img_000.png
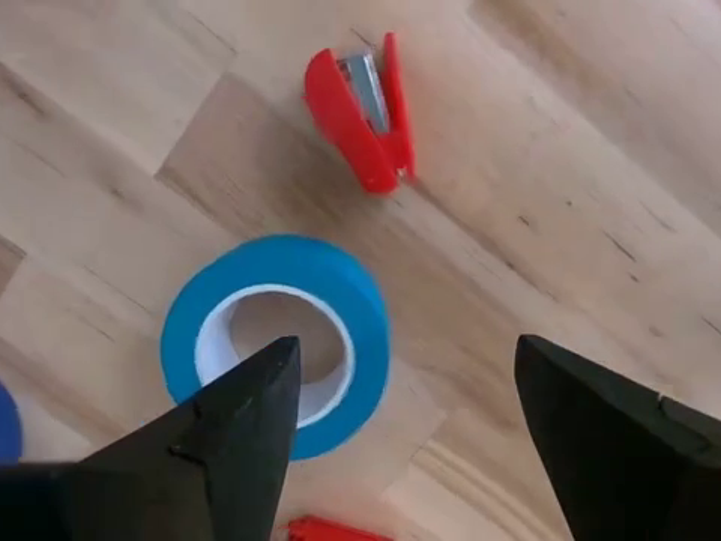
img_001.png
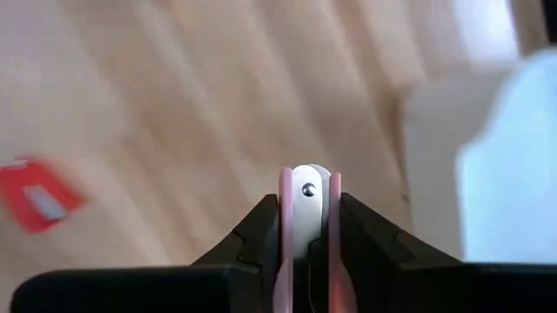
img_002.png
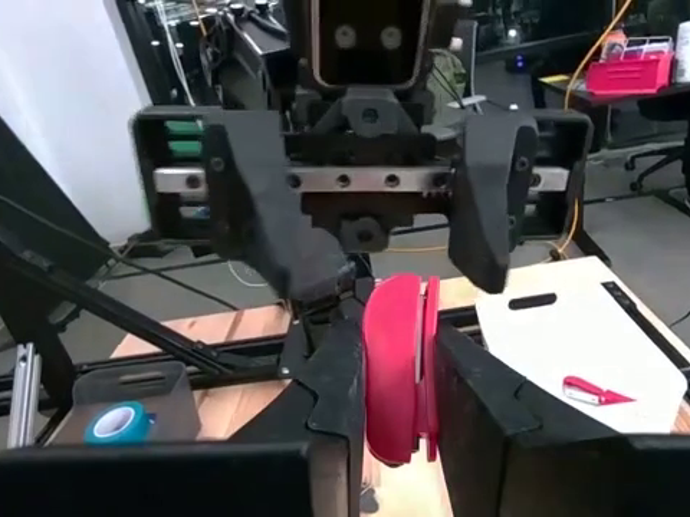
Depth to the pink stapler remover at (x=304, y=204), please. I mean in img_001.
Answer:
91 mm
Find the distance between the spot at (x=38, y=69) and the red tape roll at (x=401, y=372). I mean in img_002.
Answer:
3644 mm
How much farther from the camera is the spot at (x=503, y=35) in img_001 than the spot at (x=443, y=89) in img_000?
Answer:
61 mm
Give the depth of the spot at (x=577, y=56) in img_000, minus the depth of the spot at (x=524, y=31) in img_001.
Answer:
-67 mm
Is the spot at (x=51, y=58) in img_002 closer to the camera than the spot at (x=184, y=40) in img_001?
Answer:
No
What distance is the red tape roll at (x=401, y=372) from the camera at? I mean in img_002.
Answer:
95 mm
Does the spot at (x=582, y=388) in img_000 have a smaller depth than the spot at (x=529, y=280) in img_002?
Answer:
Yes
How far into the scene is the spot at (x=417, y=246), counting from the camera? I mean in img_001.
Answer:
66 mm
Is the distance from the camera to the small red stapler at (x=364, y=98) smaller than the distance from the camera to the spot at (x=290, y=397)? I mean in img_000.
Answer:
No
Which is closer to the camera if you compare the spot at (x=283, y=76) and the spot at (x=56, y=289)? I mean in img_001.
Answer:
The spot at (x=56, y=289)
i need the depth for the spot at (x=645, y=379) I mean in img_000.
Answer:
150 mm
